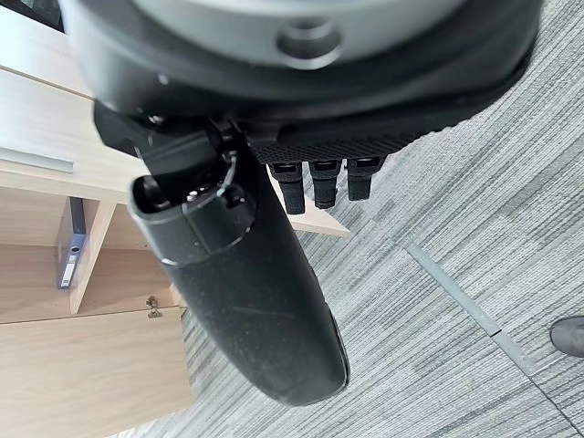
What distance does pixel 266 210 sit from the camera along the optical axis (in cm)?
7.7

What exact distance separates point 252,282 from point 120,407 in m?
1.24

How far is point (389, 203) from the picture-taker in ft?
2.29

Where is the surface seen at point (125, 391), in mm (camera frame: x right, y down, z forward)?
(-602, 593, 1004)

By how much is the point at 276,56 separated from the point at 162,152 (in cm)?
3.6

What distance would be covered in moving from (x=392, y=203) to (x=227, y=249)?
67.9 cm

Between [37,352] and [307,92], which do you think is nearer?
[307,92]

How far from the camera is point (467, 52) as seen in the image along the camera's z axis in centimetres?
5.0

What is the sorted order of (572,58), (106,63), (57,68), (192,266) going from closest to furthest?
1. (106,63)
2. (192,266)
3. (572,58)
4. (57,68)

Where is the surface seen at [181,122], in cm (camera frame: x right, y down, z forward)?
(-2.6, -2.5, 6.5)

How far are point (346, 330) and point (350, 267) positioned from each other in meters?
0.17

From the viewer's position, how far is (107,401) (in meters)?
0.96

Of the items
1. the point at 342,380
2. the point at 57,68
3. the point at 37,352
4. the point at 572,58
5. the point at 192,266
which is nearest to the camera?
the point at 192,266

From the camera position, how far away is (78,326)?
101.0 cm

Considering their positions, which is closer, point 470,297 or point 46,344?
point 470,297

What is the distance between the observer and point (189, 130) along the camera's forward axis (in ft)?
0.22

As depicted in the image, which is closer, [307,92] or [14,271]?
[307,92]

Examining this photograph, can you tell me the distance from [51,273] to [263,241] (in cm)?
137.2

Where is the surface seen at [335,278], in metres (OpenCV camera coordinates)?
(0.125, 0.145, 0.794)

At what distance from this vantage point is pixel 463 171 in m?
0.59

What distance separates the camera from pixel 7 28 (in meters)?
0.61

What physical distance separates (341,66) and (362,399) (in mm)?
819

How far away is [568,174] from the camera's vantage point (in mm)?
477
